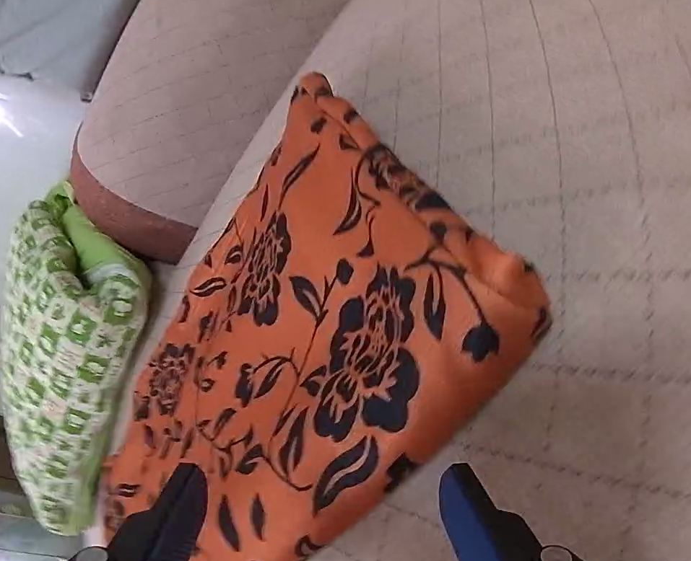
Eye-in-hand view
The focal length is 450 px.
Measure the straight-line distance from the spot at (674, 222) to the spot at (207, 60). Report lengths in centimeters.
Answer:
46.1
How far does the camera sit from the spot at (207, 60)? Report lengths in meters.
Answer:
0.429
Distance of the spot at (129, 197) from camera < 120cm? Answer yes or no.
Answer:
yes
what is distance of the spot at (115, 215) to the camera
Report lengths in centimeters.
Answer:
52.5
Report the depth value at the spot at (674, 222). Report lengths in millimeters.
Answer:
112
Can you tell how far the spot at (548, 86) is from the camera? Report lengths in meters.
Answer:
0.168
